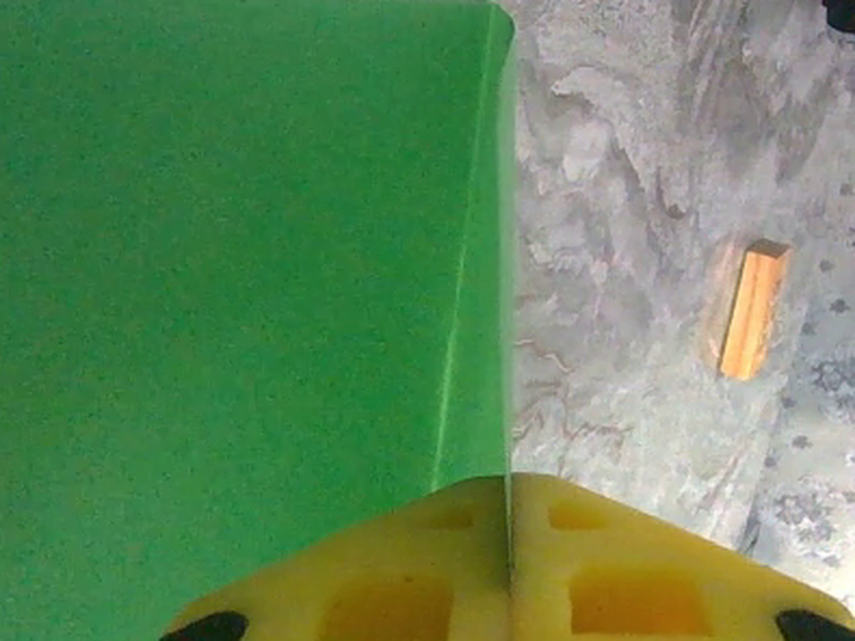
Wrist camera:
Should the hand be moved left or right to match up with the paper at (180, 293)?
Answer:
left
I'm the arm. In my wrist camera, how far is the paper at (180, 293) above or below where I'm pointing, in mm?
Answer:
up: 19 mm
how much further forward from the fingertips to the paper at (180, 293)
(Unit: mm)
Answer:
17 mm
